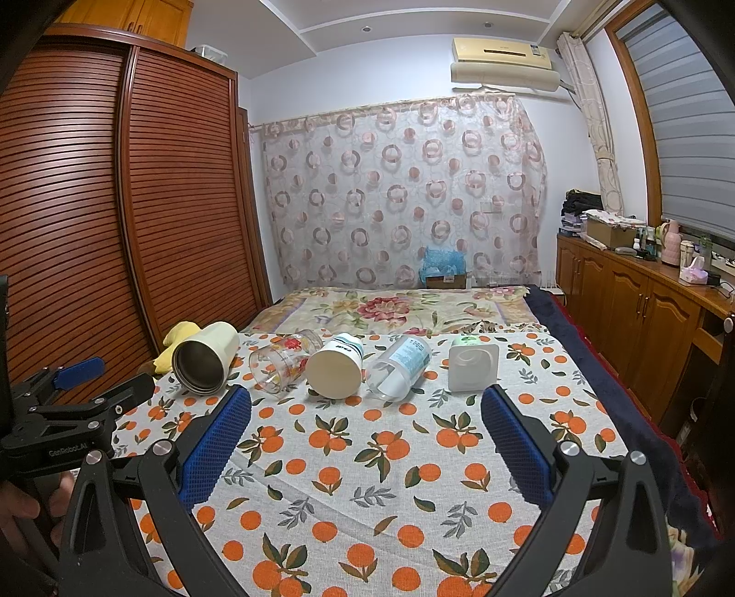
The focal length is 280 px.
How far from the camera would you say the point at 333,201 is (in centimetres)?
216.0

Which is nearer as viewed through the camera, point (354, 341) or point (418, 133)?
point (354, 341)

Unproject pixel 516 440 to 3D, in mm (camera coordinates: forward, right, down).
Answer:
(77, 50, 43)

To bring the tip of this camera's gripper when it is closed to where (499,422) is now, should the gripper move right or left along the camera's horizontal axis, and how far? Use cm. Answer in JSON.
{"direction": "right", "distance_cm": 4.9}

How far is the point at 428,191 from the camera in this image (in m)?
2.001

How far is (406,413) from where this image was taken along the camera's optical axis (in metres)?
0.309

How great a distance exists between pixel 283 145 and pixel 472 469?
8.297ft

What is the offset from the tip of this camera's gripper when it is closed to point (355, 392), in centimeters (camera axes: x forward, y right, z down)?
(22.9, -1.5, 7.1)

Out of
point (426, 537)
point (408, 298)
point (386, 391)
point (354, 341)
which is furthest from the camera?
point (408, 298)

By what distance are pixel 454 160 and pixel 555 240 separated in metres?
1.046

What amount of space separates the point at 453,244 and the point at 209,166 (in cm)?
177.0

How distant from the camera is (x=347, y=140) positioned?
195.6cm

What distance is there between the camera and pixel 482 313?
1191 millimetres

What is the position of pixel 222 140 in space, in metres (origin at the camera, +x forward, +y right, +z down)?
(1.094, -0.718, -0.847)

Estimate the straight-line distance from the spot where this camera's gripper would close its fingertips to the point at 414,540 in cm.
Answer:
14.9

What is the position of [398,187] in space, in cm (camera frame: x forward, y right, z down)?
(203.3, 25.1, -94.6)

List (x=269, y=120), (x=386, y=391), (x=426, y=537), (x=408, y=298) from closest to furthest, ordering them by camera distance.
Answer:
(x=426, y=537) < (x=386, y=391) < (x=408, y=298) < (x=269, y=120)

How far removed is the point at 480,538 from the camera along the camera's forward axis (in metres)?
0.150

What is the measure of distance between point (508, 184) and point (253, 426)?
2.224 meters

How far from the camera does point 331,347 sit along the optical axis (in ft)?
1.122

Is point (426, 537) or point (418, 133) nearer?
point (426, 537)

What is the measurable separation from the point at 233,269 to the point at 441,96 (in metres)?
1.962

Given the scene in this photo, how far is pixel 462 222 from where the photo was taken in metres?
2.027

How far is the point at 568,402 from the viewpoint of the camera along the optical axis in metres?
0.264

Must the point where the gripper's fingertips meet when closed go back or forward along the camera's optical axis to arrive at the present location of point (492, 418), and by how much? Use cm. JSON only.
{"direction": "back", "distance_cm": 3.1}

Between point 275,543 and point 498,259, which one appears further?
point 498,259

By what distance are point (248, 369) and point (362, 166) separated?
200.9 centimetres
